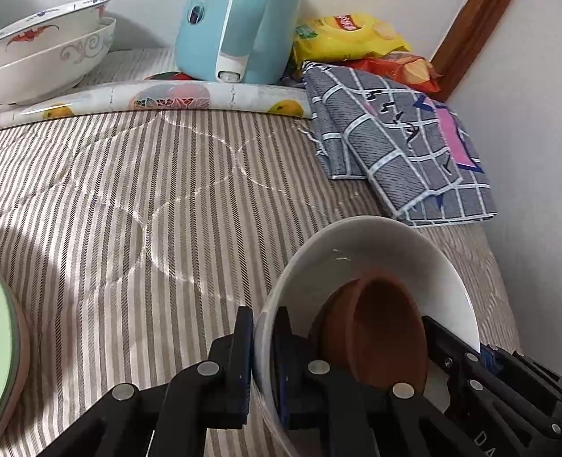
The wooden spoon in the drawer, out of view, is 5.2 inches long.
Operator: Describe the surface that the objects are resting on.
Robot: The objects are on a table covered with a beige and grey striped tablecloth.
Operator: Give me the depth of the white bowl near [377, 252].
Robot: 5.2 in
Operator: Please identify which of the brown dish near [381, 328] and the point at [212, 282] is nearest the camera.
Robot: The brown dish near [381, 328]
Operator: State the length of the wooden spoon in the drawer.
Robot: The wooden spoon in the drawer is 5.2 inches long.
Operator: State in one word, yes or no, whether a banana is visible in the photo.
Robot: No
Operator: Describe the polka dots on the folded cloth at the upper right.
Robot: The folded cloth has a checked pattern with printed designs, not polka dots.
